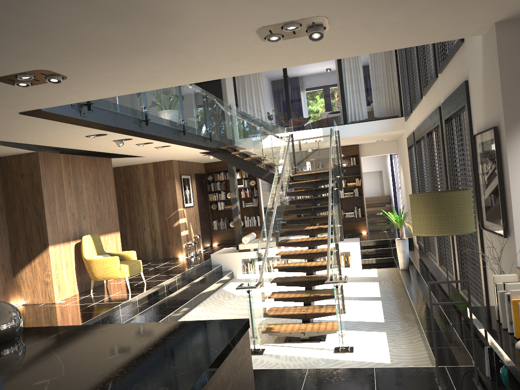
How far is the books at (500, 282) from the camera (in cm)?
319.6
